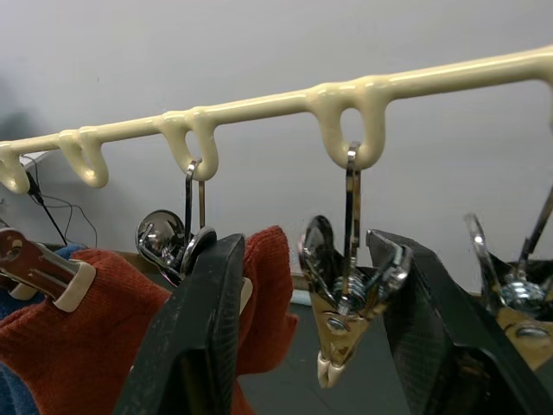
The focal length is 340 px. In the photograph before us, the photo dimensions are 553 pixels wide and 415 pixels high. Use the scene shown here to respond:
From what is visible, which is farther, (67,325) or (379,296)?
(67,325)

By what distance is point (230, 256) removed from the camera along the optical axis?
82 mm

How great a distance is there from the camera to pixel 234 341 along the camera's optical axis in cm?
7.5

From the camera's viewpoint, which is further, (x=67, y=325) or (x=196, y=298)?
(x=67, y=325)

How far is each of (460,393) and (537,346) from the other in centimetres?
4.3

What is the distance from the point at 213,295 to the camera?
0.069 meters

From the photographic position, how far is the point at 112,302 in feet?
0.368

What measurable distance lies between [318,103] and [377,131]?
0.018 meters

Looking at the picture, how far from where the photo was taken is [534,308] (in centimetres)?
8.8

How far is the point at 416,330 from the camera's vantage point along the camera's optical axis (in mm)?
72

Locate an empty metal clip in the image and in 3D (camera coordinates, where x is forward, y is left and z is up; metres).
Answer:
(340, 303), at (0.085, -0.016, -0.024)

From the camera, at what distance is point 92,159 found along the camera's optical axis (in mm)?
137

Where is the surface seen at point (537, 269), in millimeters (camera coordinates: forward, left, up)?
(88, -68, -16)

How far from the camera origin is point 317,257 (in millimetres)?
87

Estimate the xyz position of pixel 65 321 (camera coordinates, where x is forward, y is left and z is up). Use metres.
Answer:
(0.112, 0.070, -0.038)

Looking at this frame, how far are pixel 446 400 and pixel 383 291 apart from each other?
23 millimetres

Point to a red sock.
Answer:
[259, 285]

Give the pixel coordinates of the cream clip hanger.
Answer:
[259, 105]

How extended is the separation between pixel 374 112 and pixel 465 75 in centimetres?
2.4
